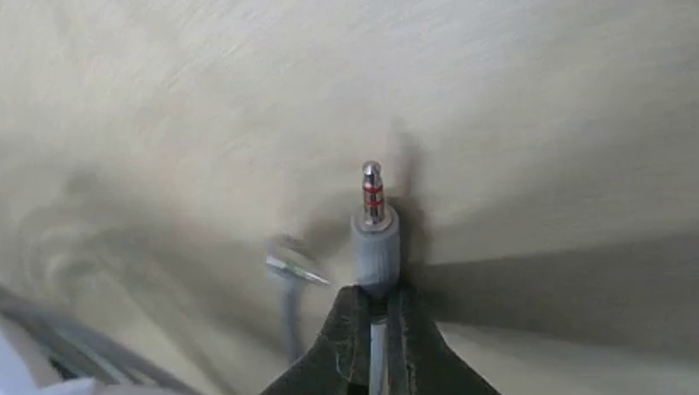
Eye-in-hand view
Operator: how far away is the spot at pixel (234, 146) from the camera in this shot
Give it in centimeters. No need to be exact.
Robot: 15
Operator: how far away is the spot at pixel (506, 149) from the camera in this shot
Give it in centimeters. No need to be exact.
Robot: 11
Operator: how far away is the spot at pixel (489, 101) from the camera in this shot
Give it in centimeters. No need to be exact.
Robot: 10
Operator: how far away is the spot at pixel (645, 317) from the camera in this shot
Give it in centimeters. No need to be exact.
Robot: 11
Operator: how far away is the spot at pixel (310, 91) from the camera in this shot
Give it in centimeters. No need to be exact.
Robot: 13
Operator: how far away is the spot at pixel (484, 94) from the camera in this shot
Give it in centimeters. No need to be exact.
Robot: 10
